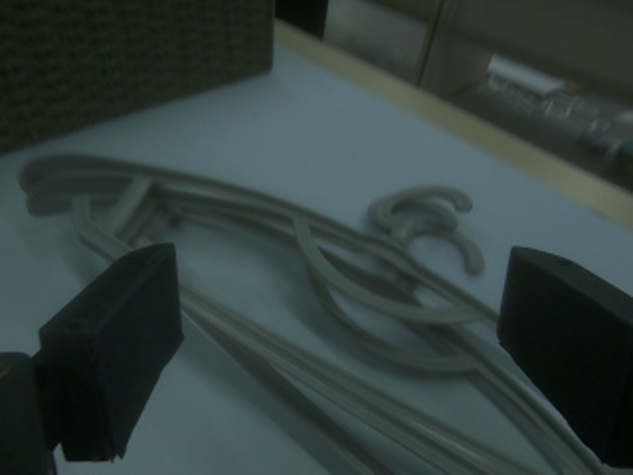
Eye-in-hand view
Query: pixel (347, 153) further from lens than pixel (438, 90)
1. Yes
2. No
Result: 2.
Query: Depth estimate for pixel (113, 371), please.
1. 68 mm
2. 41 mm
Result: 1.
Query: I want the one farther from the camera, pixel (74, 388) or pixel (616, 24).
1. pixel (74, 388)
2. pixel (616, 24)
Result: 2.
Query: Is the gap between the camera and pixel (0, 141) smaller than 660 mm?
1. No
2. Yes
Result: 2.
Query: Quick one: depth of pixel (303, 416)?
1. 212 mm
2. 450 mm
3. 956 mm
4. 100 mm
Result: 1.
